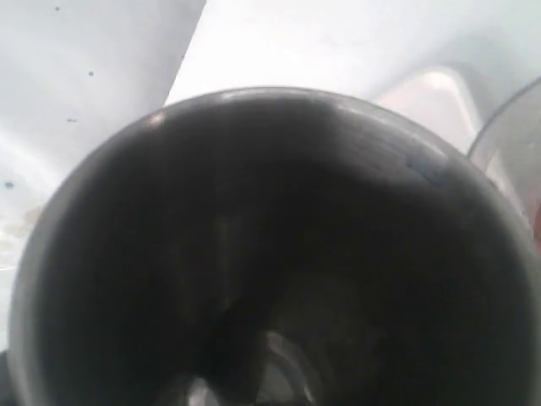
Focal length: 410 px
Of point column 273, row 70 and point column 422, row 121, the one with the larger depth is point column 273, row 70.
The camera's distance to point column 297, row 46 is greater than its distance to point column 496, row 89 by 15.6 centimetres.
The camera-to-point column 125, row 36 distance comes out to 55.6 centimetres.
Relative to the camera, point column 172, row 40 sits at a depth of 59.6 centimetres.
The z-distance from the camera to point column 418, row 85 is 32.6 centimetres.
